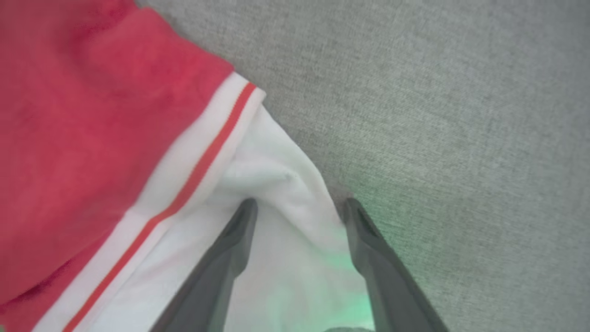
Prompt: Tell me if the spot at pixel x=112, y=198 is nearer to the camera than 50 millimeters.
Response: nope

Prompt: Tell me if the spot at pixel x=332, y=22 is nearer to the camera than 60 millimeters.
Response: nope

Prompt: Tell me if the spot at pixel x=106, y=42 is nearer to the camera than 43 millimeters.
Response: nope

Prompt: Tell me if the spot at pixel x=543, y=263 is nearer to the camera than 60 millimeters.
Response: nope

Prompt: Tell me if the spot at pixel x=497, y=15 is nearer to the camera than 200 millimeters.
Response: yep

